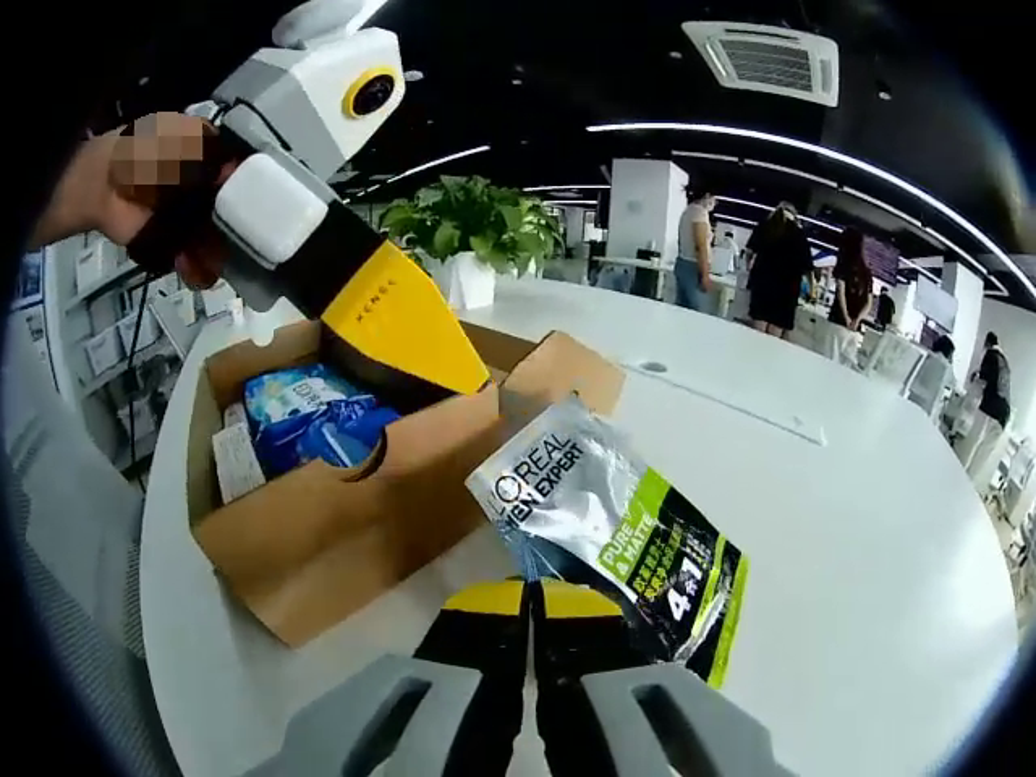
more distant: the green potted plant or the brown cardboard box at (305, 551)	green potted plant
